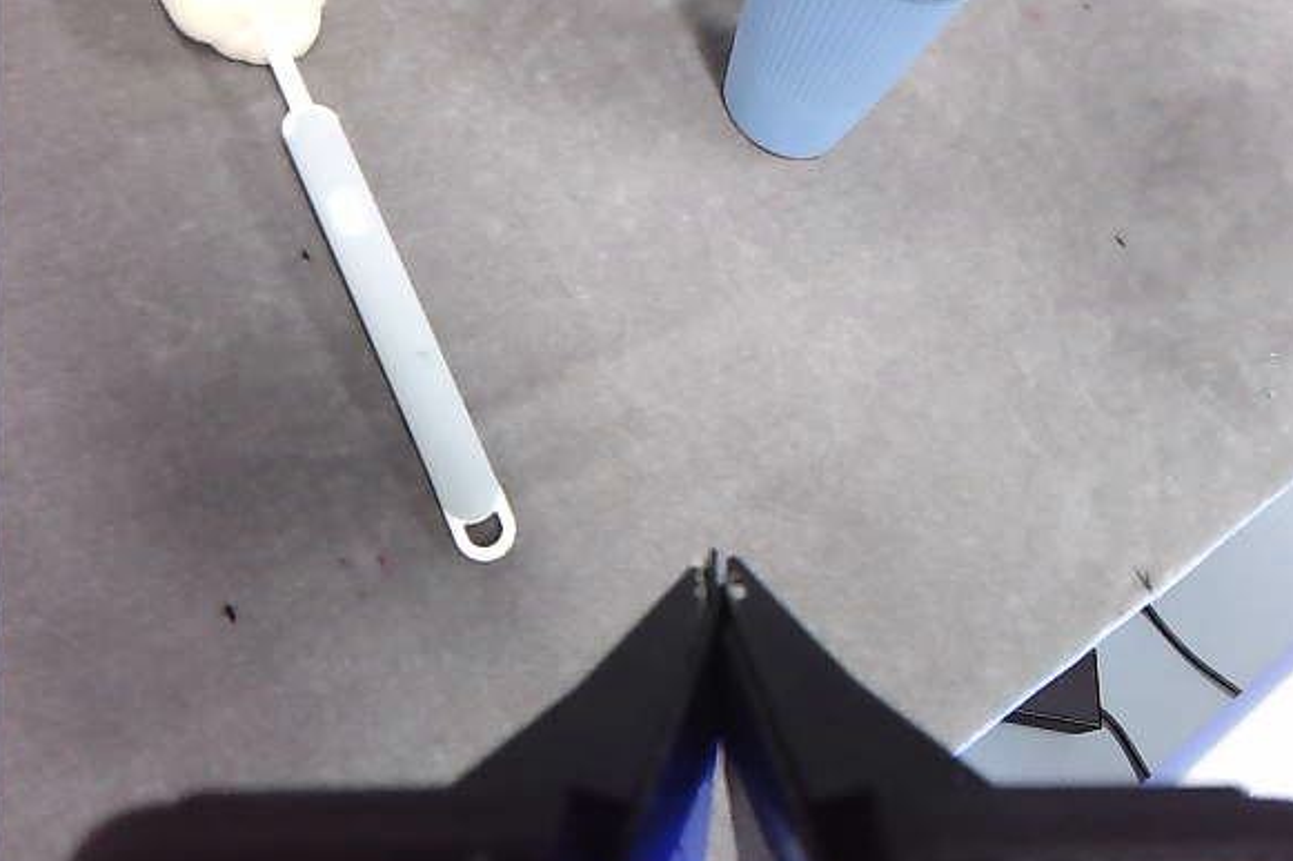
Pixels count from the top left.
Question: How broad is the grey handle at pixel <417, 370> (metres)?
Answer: Somewhere near 0.018 m.

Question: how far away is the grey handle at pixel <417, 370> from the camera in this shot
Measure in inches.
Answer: Looks like 12.8 in.

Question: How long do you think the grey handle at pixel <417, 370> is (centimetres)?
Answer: close to 16.8 cm

